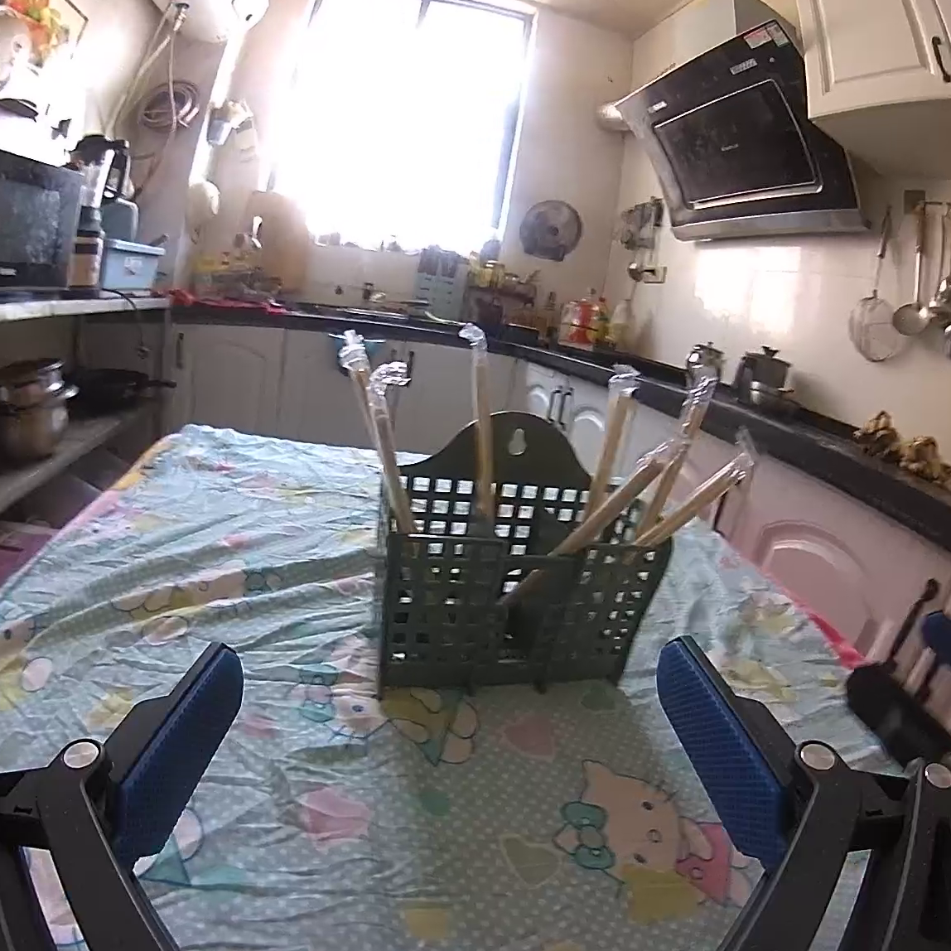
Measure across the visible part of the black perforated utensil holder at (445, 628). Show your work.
Real size: about 17.3 cm
Opposite edges: (517, 413), (527, 682)
Size in pixels = sqrt((527 - 517)^2 + (682 - 413)^2) = 269 px
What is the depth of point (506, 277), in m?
2.086
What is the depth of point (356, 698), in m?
0.283
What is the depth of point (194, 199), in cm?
158.2
